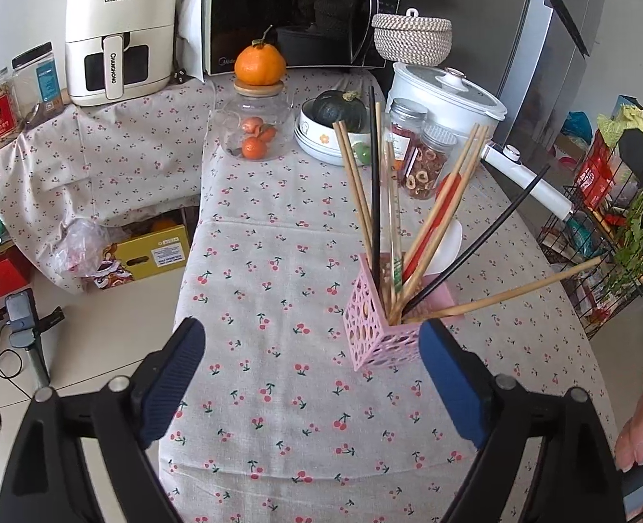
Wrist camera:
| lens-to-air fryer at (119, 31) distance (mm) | 296 |
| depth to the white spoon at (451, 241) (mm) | 231 |
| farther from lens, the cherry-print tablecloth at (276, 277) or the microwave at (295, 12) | microwave |
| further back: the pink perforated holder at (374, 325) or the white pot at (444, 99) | white pot |
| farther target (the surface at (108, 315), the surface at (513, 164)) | surface at (108, 315) |
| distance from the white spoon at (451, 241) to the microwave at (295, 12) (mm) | 516 |
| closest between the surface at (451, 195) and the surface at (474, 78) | surface at (451, 195) |
